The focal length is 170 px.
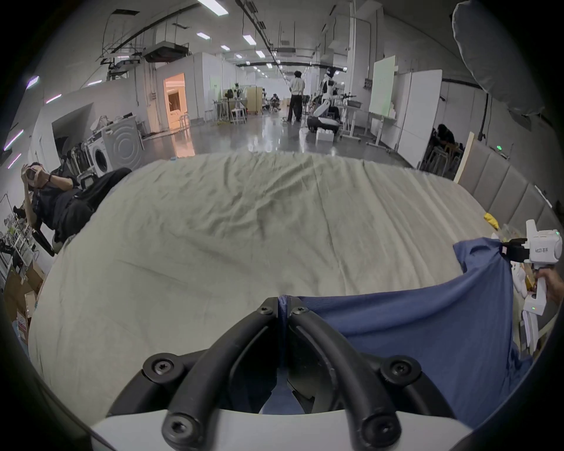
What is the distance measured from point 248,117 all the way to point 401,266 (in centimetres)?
635.9

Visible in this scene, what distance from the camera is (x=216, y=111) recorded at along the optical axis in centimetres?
499.0

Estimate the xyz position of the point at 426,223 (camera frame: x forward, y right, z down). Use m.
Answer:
(0.375, 0.424, -0.010)

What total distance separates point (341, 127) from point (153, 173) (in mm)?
4489

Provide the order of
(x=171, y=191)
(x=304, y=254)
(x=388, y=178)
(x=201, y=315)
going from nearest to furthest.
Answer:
(x=201, y=315) → (x=304, y=254) → (x=171, y=191) → (x=388, y=178)

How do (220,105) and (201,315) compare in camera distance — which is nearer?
(201,315)

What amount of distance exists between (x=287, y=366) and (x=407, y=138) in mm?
3478

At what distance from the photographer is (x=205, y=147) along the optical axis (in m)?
2.779

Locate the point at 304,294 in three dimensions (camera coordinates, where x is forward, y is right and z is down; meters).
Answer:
(0.238, 0.033, 0.102)

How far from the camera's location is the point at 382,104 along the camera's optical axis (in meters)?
2.519

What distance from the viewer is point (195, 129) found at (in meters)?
4.328

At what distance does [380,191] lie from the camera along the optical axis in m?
0.483

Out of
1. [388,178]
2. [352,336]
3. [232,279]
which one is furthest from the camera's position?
[388,178]

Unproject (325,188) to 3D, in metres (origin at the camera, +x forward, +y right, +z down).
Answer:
(0.471, 0.126, -0.111)

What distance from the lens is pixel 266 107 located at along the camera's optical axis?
5518 mm

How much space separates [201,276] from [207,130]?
5127 mm

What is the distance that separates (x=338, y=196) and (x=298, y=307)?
40.1 centimetres

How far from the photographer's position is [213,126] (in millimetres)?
4268

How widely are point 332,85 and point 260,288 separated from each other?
3.924 metres

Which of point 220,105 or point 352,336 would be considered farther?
point 220,105

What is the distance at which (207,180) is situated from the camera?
19.66 inches

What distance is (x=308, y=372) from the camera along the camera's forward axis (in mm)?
64
